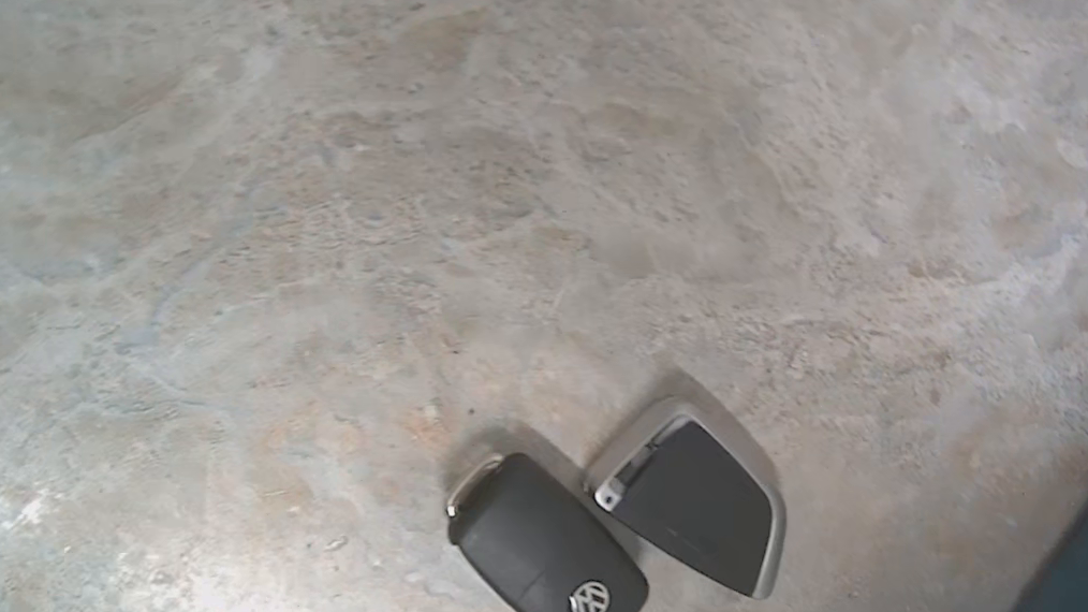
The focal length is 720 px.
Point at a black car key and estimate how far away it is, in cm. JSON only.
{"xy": [528, 533], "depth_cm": 20.0}
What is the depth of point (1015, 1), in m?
0.242
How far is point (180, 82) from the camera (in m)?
0.169
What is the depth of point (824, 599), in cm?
25.9
